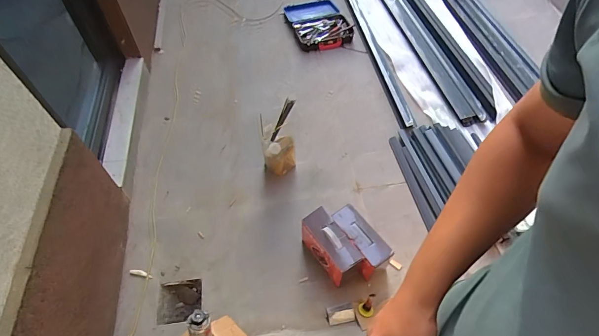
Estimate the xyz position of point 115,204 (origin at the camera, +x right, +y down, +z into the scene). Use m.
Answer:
(-0.747, 0.147, 1.397)

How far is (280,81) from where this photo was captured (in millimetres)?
1952

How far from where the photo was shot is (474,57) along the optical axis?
2.013m

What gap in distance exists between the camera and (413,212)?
150.0 cm

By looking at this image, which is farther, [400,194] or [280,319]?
[400,194]

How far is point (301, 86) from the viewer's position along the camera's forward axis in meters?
1.963

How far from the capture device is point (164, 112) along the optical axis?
5.924 ft

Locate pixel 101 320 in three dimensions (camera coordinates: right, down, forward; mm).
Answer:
(-689, 532, 1194)

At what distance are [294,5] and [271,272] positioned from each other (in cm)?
178.3

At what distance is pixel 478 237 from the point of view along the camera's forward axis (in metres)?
0.405

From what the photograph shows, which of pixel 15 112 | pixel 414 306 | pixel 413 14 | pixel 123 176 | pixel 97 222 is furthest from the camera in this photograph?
pixel 413 14

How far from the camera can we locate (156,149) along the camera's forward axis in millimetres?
1680

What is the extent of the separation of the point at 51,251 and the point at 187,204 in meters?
0.615

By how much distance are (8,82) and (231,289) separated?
3.226ft

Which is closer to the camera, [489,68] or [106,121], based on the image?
[106,121]

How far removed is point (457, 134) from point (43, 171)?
1723mm

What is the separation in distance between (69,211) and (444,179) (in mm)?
1588

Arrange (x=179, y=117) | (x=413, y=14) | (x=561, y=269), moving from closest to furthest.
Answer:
(x=561, y=269) < (x=179, y=117) < (x=413, y=14)

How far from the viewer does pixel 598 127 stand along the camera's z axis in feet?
0.591

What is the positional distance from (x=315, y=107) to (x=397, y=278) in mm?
976

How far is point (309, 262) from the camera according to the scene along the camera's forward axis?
4.676 ft

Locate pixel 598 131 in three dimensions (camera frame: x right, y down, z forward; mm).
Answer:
(156, -19, 180)

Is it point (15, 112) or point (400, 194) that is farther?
point (400, 194)
